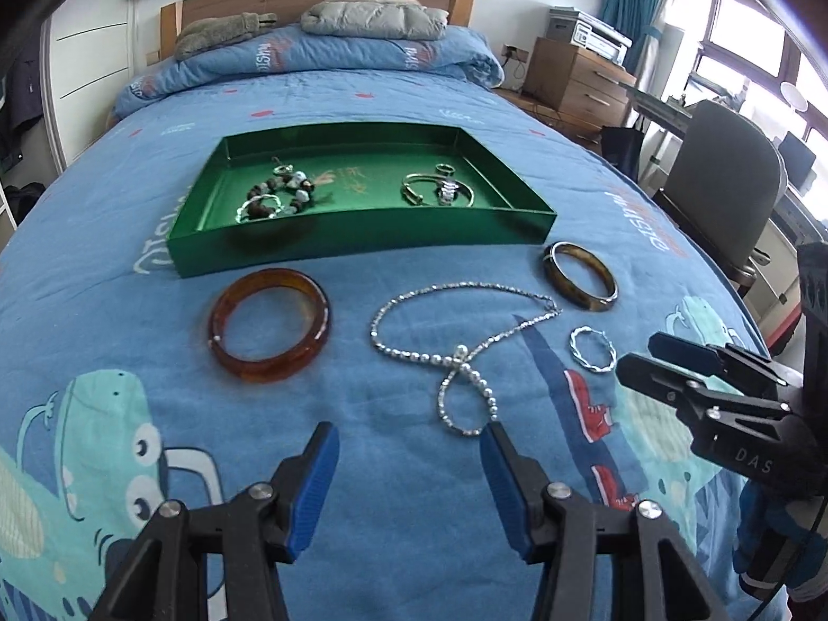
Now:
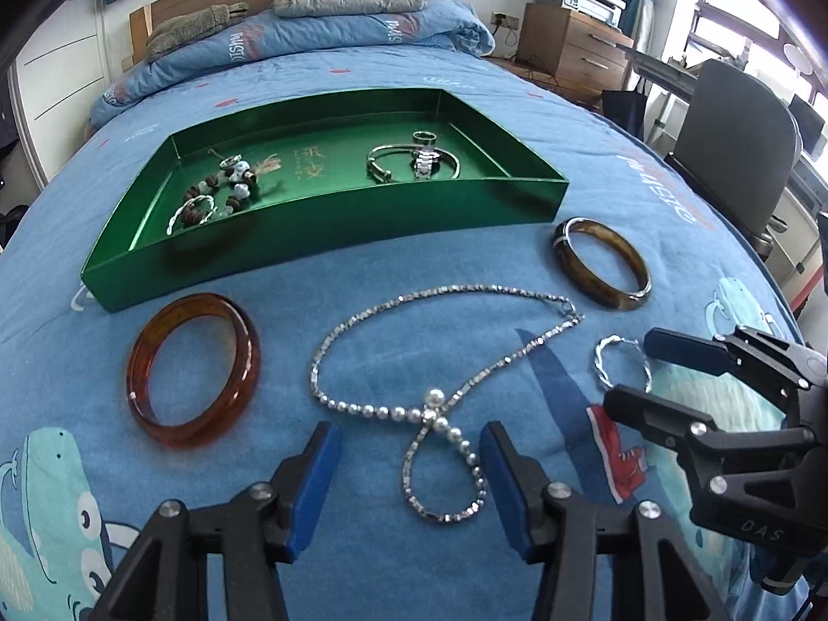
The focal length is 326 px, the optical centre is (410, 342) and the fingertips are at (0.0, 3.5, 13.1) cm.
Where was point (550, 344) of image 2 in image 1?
[538, 327]
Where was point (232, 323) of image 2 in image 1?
[308, 293]
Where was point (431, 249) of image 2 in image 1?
[454, 256]
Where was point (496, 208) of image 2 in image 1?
[500, 231]
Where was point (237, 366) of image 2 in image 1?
[315, 323]
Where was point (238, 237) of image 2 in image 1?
[302, 232]
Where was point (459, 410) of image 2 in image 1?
[475, 361]
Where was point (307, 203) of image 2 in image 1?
[360, 213]
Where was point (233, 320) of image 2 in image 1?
[310, 290]
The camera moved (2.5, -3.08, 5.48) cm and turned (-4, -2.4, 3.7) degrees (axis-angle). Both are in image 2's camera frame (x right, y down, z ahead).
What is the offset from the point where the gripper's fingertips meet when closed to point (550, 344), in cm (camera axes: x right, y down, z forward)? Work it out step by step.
In image 1: (538, 327)
Lens distortion: small
Corrected for the turn = (538, 327) rotated by (4, 2.4, -3.7) degrees = (553, 295)
Shift in y = 295 - 344 = -49 px
Pixels from centre = 295 - 342 = -47 px
Depth = (focal length · move down - pixels from centre · move ahead) / shift = (326 · (-3.08) - (-47) · 5.48) / (-49) = (-1004.08 - (-257.56)) / (-49) = -746.52 / (-49) = 15.2 cm
Right of the camera ≈ 7.0 cm
Down from the camera ≈ 0.1 cm
From the fingertips = (right, down, depth) - fingertips = (7.0, 0.1, 15.2) - (0.0, 3.5, 13.1) = (7.0, -3.4, 2.1) cm
Would the fingertips close on that exact spot? no
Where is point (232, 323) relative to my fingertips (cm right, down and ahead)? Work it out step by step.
In image 1: (308, 293)
Lens distortion: too large to triangulate
Depth by eye ≈ 12.8 cm
Right of the camera ≈ -7.8 cm
Down from the camera ≈ -0.8 cm
From the fingertips = (right, down, depth) - fingertips = (-7.8, -0.8, 12.8) - (0.0, 3.5, 13.1) = (-7.8, -4.3, -0.3) cm
Would the fingertips close on that exact spot? no
